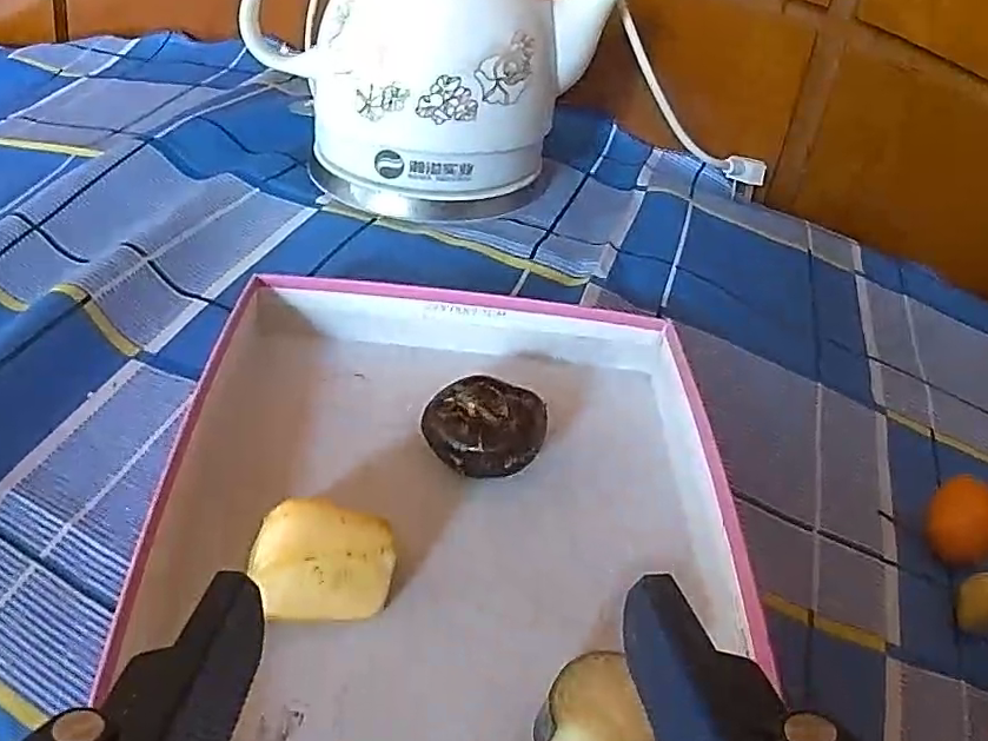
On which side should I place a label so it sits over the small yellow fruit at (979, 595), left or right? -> right
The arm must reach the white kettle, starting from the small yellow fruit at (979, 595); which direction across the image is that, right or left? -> left
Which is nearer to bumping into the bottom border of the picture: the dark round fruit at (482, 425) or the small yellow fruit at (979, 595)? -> the small yellow fruit
